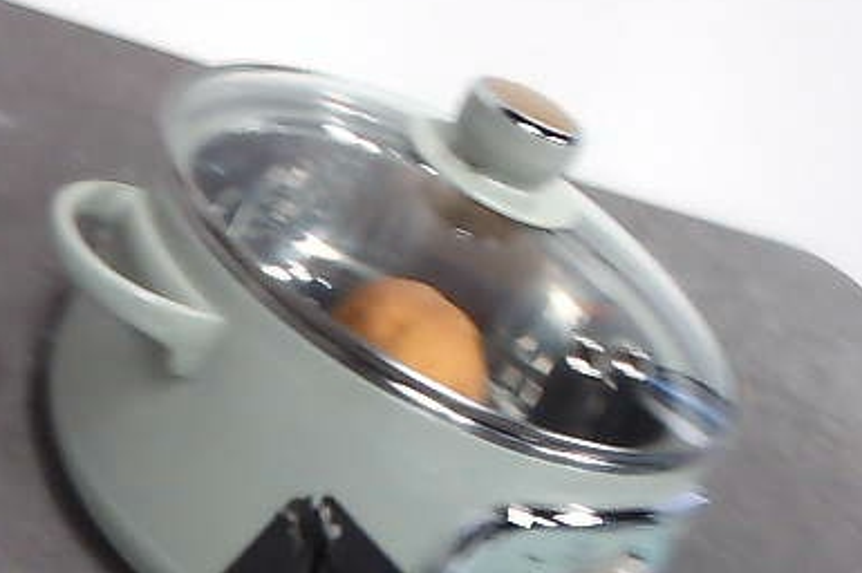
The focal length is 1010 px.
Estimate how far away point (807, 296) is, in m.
1.022
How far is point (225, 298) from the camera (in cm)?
29.7
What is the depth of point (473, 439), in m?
0.284
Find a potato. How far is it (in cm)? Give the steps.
Pixel: (413, 332)
Opposite edges: (356, 289), (487, 368)
Size in pixels = √((487 - 356)² + (368 - 289)²) = 153 px
True size ≈ 5.9 cm
Depth = focal length · true size / size in pixels = 1010 · 5.9 / 153 = 38.9 cm
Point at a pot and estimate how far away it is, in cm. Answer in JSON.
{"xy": [229, 437], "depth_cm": 30.4}
